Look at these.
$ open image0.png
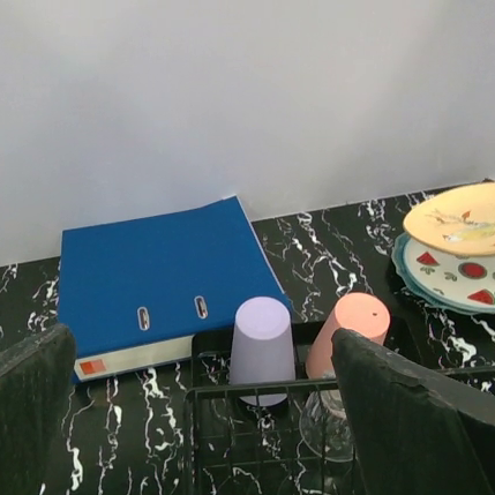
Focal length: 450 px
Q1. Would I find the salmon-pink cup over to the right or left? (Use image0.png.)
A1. right

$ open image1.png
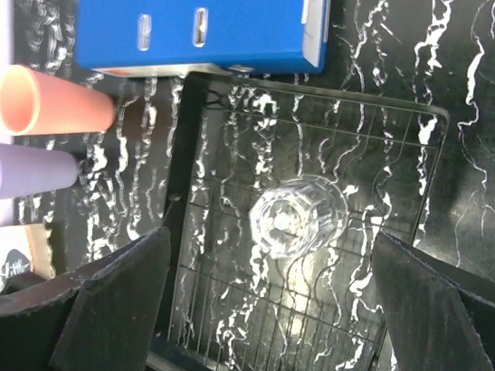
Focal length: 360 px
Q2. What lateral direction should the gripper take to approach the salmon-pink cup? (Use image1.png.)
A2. left

